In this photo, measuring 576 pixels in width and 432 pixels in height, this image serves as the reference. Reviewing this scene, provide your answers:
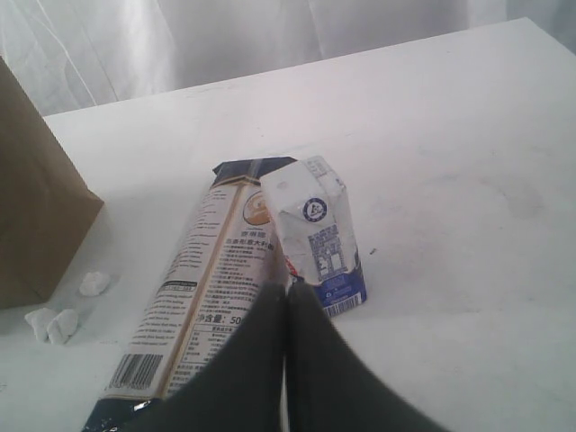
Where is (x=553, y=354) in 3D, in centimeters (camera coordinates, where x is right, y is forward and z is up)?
(15.1, 25.5, -8.9)

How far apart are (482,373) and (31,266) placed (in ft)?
1.171

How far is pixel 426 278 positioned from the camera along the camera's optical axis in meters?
0.318

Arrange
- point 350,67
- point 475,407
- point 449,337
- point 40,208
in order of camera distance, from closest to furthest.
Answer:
point 475,407 → point 449,337 → point 40,208 → point 350,67

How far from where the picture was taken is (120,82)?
850 millimetres

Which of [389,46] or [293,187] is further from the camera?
[389,46]

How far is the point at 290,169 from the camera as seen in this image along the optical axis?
0.280m

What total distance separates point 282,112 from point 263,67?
23.9 cm

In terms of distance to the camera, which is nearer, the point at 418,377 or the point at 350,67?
the point at 418,377

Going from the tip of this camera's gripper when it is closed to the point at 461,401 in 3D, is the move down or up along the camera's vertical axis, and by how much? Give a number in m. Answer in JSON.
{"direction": "down", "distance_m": 0.081}

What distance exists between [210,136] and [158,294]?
11.55 inches

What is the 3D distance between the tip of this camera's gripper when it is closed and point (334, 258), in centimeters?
16.1

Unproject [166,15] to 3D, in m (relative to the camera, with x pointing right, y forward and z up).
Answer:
(-0.205, 0.758, 0.307)

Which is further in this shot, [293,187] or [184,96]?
[184,96]

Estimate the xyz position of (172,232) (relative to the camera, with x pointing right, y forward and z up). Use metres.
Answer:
(-0.112, 0.435, -0.035)

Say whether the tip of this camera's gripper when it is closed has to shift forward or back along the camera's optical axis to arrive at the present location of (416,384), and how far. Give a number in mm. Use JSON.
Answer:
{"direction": "forward", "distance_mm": 139}

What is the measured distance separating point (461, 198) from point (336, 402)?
340mm

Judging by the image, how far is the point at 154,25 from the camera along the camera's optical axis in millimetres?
772

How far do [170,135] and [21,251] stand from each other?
0.281m

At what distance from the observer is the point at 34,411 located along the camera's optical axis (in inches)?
12.07

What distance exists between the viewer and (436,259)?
329 millimetres

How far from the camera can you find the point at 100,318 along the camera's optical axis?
1.196 feet

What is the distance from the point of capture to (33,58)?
0.839 meters

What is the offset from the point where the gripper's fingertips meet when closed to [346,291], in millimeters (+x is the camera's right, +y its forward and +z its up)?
(40, 178, -31)

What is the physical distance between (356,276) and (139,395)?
15.4 centimetres

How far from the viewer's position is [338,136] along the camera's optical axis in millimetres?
506

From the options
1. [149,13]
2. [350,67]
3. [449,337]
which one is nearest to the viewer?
[449,337]
